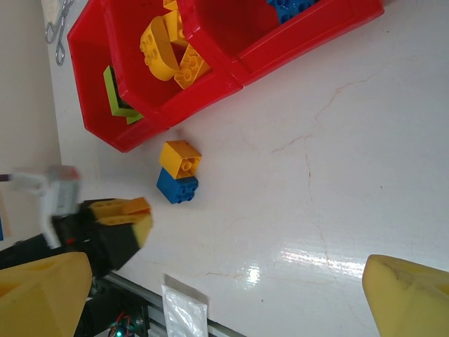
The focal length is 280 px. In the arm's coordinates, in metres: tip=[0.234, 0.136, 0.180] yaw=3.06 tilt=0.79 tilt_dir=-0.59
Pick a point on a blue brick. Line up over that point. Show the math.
Blue brick: at (178, 191)
Where the gripper would land: (367, 192)
Gap right in the image ≈ -0.202 m
Gap up in the image ≈ -0.022 m
Image right, in the arm's axes = (cos(yaw), sin(yaw)) = (cos(3.06), sin(3.06)) = (-0.997, 0.082)
Image up, in the arm's axes = (-sin(yaw), cos(yaw)) = (-0.082, -0.997)
Move = gap right × image right + gap up × image up = -0.202 × (-0.997, 0.082) + (-0.022) × (-0.082, -0.997) = (0.203, 0.005) m
Target = tip + move = (0.234, 0.136) + (0.203, 0.005) = (0.437, 0.141) m
Length of the move = √(0.203² + 0.005²) = 0.203 m
Lined up before moving (within 0.02 m)? 0.203 ≥ 0.02, so no
